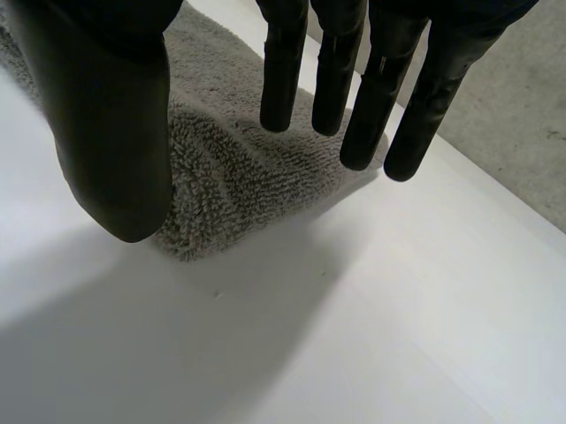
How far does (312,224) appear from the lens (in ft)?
0.662

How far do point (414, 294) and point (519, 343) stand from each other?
91 millimetres

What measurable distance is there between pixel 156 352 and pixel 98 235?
0.049 meters

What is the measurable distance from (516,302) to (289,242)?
207 millimetres

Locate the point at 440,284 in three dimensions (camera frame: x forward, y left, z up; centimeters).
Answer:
(22.8, -10.6, -5.0)

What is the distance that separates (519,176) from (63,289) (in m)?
0.684

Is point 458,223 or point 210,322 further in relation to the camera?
point 458,223

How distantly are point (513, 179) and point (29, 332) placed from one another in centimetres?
69.5

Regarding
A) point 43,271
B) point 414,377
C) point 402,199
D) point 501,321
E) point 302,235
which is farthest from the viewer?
point 402,199

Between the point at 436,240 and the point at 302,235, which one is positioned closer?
the point at 302,235

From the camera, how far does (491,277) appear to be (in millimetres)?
276

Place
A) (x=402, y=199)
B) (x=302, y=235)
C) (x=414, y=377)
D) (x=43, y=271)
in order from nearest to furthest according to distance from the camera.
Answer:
1. (x=43, y=271)
2. (x=414, y=377)
3. (x=302, y=235)
4. (x=402, y=199)

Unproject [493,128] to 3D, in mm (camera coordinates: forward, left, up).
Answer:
(591, -365, 138)

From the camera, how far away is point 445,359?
179 millimetres

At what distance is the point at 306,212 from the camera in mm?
203

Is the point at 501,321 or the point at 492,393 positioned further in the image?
the point at 501,321

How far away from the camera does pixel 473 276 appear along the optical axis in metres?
0.262

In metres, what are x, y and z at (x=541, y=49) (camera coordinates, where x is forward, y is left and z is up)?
(0.528, -0.401, 0.245)

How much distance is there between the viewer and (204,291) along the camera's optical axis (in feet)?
0.444

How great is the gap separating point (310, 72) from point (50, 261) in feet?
1.419

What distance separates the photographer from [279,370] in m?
0.127

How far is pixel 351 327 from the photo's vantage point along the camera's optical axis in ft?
0.526

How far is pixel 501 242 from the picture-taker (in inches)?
13.91
